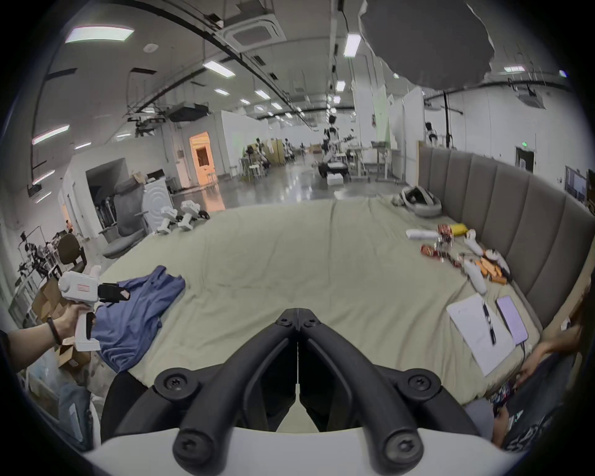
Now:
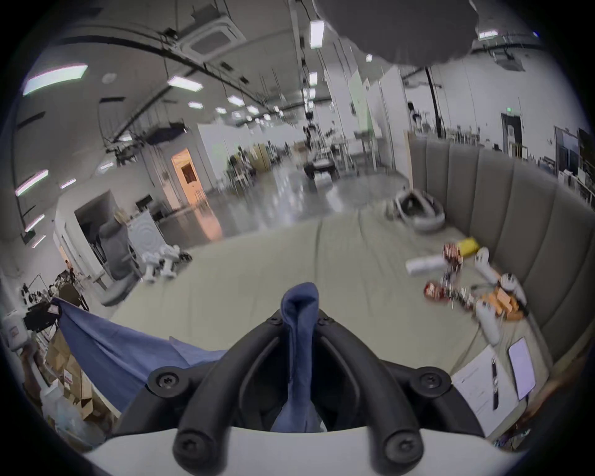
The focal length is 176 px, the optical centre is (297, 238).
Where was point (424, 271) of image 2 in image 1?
[421, 238]
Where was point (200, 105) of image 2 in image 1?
[226, 93]
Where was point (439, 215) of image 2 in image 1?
[437, 205]
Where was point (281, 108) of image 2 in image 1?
[303, 109]
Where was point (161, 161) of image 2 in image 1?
[179, 139]
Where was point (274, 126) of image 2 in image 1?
[293, 125]
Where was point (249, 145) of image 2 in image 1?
[267, 138]
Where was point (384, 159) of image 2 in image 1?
[395, 171]
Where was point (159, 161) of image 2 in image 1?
[177, 139]
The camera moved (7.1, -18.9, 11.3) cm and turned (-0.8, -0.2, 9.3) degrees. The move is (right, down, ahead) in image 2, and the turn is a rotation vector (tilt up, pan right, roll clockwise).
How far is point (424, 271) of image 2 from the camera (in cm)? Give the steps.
Same point in image 1: (421, 238)
Lens distortion: too large to triangulate
Estimated depth ≈ 47.0 cm
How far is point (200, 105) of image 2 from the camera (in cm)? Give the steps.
Same point in image 1: (226, 93)
Lens distortion: too large to triangulate
Estimated depth ≈ 536.3 cm
